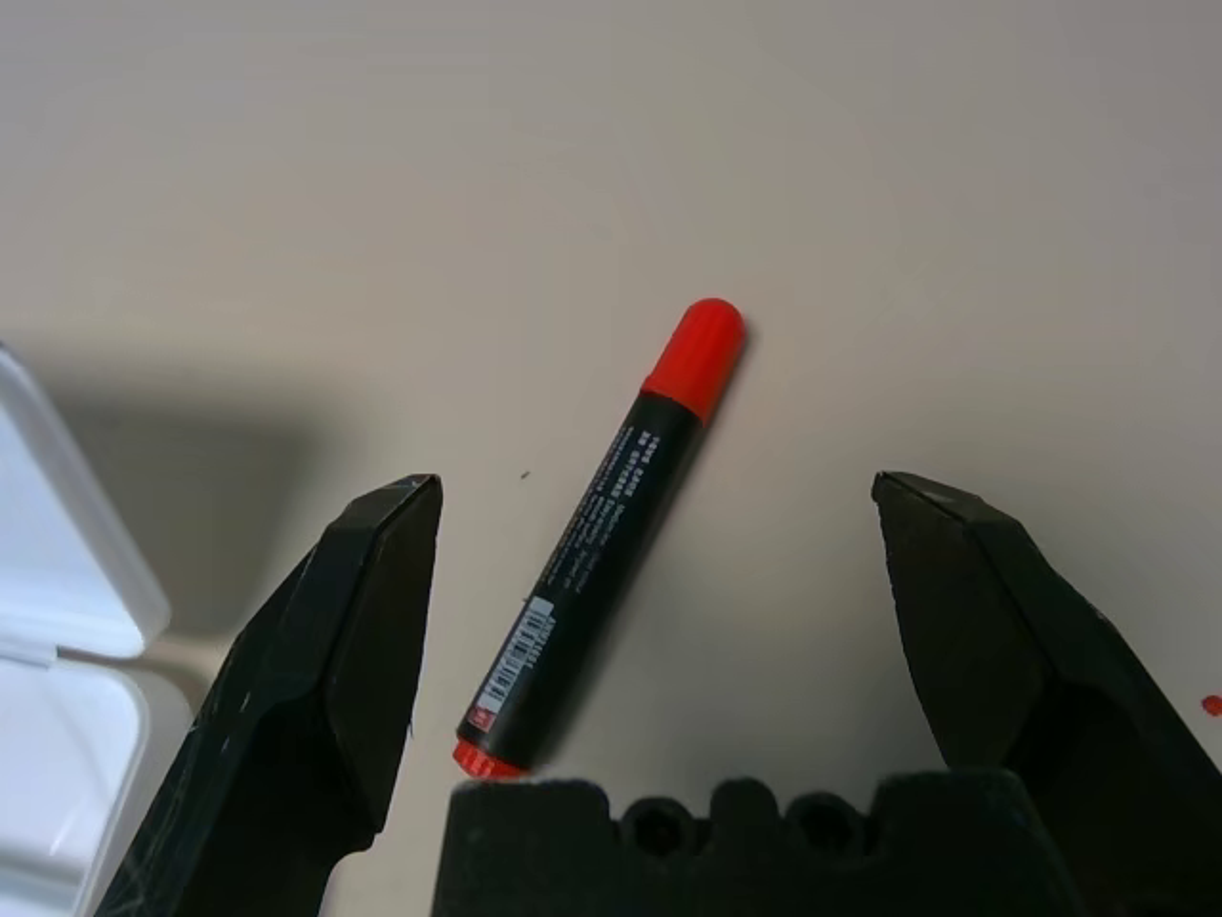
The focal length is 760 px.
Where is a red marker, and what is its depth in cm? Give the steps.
Position in the image: (506, 726)
Edge pixels: (569, 523), (638, 559)
Span in the image = sqrt((638 - 569)^2 + (559 - 523)^2) = 78 px
Physical span: about 1.7 cm
Distance = focal length * physical span / span in the image = 760 * 1.7 / 78 = 16.6 cm
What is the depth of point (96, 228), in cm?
24.1
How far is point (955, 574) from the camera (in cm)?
9.6
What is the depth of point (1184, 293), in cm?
18.3
